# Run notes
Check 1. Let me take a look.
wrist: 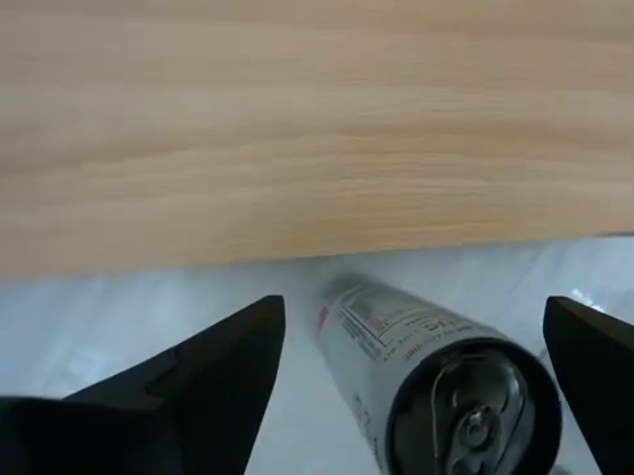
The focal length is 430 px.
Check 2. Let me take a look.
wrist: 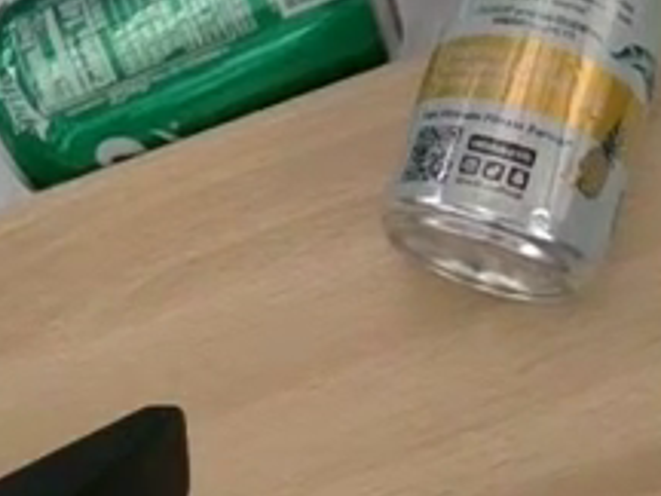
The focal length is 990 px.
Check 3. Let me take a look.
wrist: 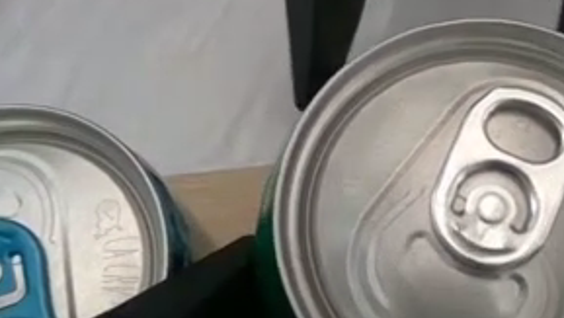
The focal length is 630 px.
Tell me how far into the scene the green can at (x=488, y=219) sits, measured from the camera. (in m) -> 0.077
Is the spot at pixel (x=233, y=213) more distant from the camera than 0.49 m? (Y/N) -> N.
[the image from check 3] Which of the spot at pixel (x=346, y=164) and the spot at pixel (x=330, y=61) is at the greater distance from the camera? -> spot at pixel (x=330, y=61)
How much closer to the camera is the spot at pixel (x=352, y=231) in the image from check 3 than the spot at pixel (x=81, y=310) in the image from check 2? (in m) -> 0.205
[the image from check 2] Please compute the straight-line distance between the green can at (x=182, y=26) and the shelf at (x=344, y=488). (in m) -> 0.137
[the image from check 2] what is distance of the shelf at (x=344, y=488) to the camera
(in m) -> 0.263
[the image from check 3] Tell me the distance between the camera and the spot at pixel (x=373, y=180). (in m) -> 0.083
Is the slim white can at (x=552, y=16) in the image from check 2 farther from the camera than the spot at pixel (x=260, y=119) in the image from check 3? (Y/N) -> N.
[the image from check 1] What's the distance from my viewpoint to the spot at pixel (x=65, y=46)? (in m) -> 0.206
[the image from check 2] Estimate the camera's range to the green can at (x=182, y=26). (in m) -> 0.287
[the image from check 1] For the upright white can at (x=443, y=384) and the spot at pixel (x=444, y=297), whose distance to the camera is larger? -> spot at pixel (x=444, y=297)
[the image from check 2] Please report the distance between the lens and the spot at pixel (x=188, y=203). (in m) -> 0.290
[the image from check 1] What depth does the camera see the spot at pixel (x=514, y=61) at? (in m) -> 0.232
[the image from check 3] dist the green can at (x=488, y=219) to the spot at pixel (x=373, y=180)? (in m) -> 0.016
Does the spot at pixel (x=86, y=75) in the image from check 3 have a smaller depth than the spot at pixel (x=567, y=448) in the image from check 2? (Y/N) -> N.
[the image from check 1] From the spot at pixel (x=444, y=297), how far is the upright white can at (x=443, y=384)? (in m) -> 0.167
